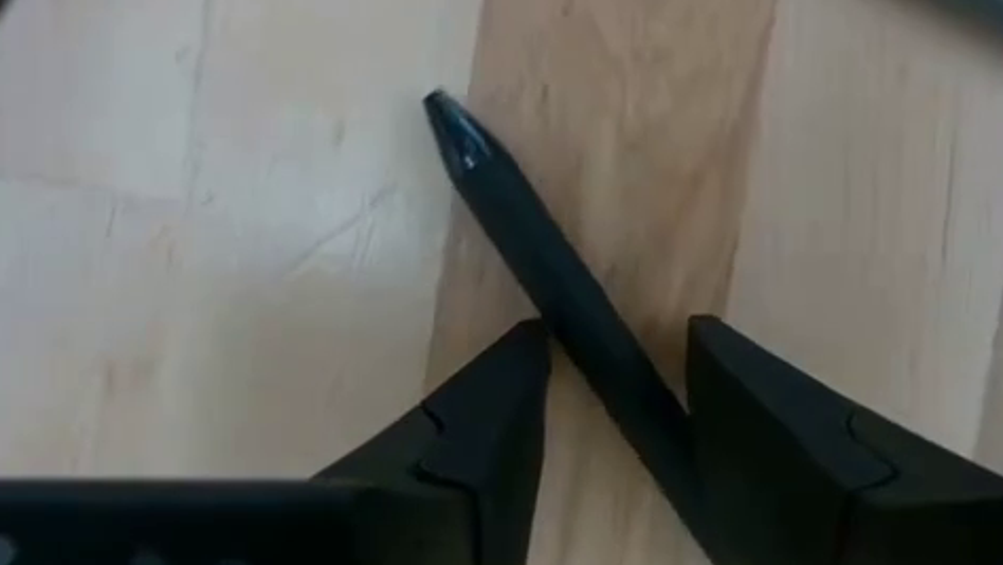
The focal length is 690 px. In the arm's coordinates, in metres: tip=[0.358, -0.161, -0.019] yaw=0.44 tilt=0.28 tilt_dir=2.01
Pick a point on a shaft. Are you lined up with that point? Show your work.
Shaft: pixel (606, 365)
Where the gripper would land: (620, 355)
Offset right in the image ≈ -0.003 m
Offset up in the image ≈ 0.004 m
Image right, in the arm's axes = (cos(yaw), sin(yaw)) = (cos(0.44), sin(0.44)) = (0.905, 0.426)
Image up, in the arm's axes = (-sin(yaw), cos(yaw)) = (-0.426, 0.905)
Move = offset right × image right + offset up × image up = -0.003 × (0.905, 0.426) + 0.004 × (-0.426, 0.905) = (-0.004, 0.002) m
Target = tip + move = (0.358, -0.161) + (-0.004, 0.002) = (0.354, -0.159) m
Distance to move = √((-0.004)² + 0.002²) = 0.004 m
Lined up (within 0.02 m)? 0.004 < 0.02, so yes
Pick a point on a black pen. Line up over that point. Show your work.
Black pen: pixel (532, 250)
Where the gripper would land: (620, 355)
Offset right in the image ≈ -0.013 m
Offset up in the image ≈ 0.018 m
Image right, in the arm's axes = (cos(yaw), sin(yaw)) = (cos(0.44), sin(0.44)) = (0.905, 0.426)
Image up, in the arm's axes = (-sin(yaw), cos(yaw)) = (-0.426, 0.905)
Move = offset right × image right + offset up × image up = -0.013 × (0.905, 0.426) + 0.018 × (-0.426, 0.905) = (-0.019, 0.011) m
Target = tip + move = (0.358, -0.161) + (-0.019, 0.011) = (0.339, -0.150) m
Distance to move = √((-0.019)² + 0.011²) = 0.022 m
Lined up to begin with (within 0.02 m)? 0.022 ≥ 0.02, so no
